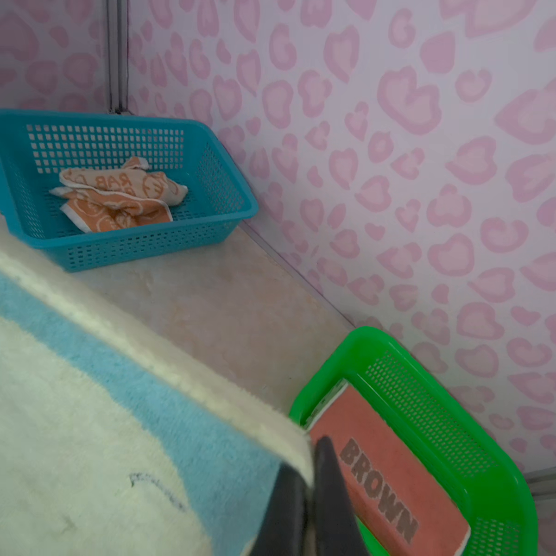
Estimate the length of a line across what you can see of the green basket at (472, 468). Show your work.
Physical size ≈ 38.4 cm
Opposite edges: (324, 364), (537, 531)
Size in pixels = sqrt((537 - 324)^2 + (531 - 364)^2) = 271 px
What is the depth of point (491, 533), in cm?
47.9
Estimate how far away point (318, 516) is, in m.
0.067
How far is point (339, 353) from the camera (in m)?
0.487
